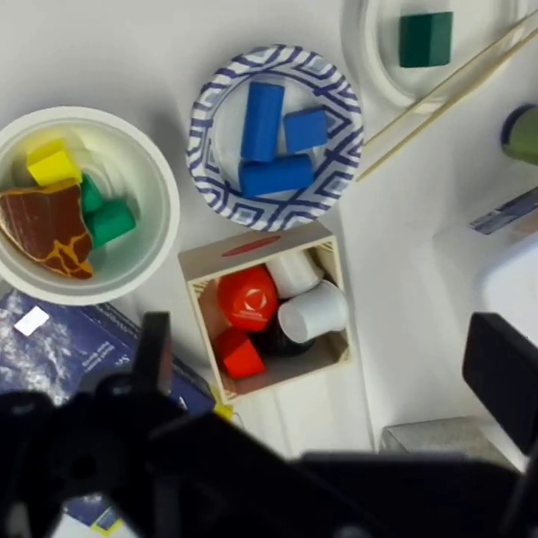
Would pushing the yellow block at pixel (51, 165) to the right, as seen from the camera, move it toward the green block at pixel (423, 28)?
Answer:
yes
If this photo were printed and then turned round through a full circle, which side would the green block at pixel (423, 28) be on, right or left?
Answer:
right
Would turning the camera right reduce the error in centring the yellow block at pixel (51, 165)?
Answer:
no
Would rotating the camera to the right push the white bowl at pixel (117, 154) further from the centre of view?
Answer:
yes
